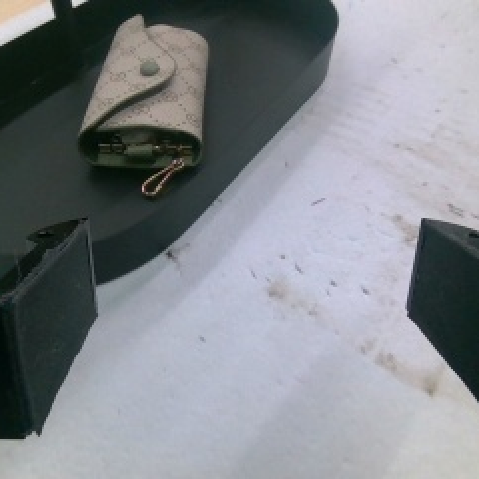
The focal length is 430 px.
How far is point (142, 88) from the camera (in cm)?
21.6
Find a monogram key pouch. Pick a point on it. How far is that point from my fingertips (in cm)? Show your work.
Where the fingertips would meet: pixel (250, 268), depth ≈ 11.4 cm
Monogram key pouch: pixel (140, 124), depth ≈ 21.0 cm
Ahead = object depth − fingertip depth = 21.0 − 11.4 = 9.6 cm
Right of the fingertips ≈ -4.5 cm
Down from the fingertips ≈ -6.3 cm
Total distance = √(ahead² + right² + down²) = √(9.6² + (-4.5)² + (-6.3)²) = 12.3 cm
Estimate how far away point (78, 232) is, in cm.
9.5
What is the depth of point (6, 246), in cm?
20.3
